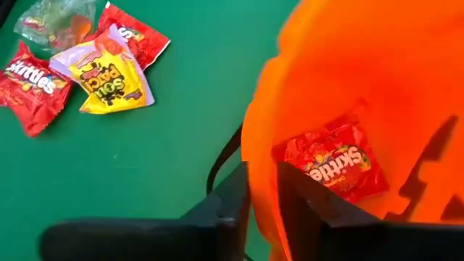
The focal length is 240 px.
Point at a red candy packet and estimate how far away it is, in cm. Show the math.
Location: (34, 87)
Opposite edges: (4, 70), (56, 114)
Size in the image = √((56 − 4)² + (114 − 70)²) = 68 px
Physical size ≈ 6.4 cm
Distance = focal length × physical size / size in the image = 240 × 6.4 / 68 = 22.6 cm
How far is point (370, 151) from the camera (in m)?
0.195
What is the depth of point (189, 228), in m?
0.035
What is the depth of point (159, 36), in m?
0.238
